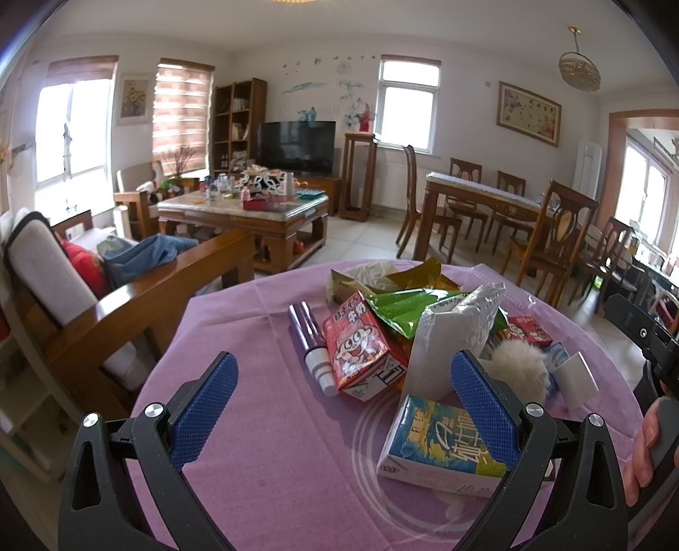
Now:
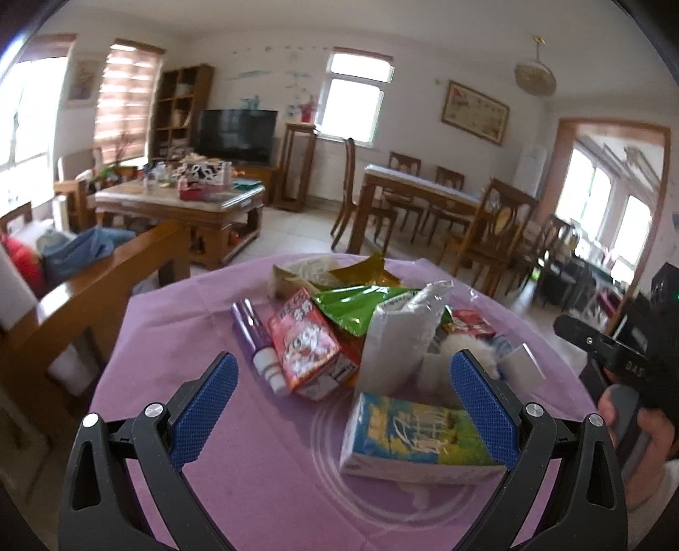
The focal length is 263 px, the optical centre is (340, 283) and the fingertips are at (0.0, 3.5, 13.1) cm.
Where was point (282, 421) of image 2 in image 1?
[328, 420]
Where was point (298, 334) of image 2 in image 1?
[350, 335]
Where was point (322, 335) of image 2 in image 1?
[372, 335]
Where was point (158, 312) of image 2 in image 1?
[216, 313]
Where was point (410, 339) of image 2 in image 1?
[459, 341]
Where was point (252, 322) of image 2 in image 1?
[308, 324]
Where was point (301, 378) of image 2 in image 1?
[349, 378]
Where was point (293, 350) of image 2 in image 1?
[344, 351]
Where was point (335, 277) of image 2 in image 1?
[393, 282]
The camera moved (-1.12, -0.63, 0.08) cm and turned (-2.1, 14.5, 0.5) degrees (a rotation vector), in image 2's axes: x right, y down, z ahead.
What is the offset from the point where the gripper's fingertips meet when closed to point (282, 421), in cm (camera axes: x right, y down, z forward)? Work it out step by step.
In image 1: (328, 420)
Lens distortion: too large to triangulate
Depth by eye: about 18.9 cm
Right of the camera: about -4.8 cm
Down from the camera: about 11.3 cm
Offset = (right, down, depth) - fingertips = (-4.8, 11.3, 18.9) - (0.0, 3.5, 13.1) = (-4.8, 7.8, 5.8) cm
Between the fingers? no
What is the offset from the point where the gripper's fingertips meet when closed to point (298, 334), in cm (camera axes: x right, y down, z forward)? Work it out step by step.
In image 1: (350, 335)
Lens distortion: too large to triangulate
Depth by eye: about 21.4 cm
Right of the camera = (x - centre x) * depth / focal length = (298 - 340) * 21.4 / 263 = -3.4 cm
Down from the camera = (y - centre y) * depth / focal length = (334 - 283) * 21.4 / 263 = 4.1 cm
Offset = (right, down, depth) - fingertips = (-3.4, 4.1, 21.4) - (0.0, 3.5, 13.1) = (-3.4, 0.6, 8.3) cm
Between the fingers? no
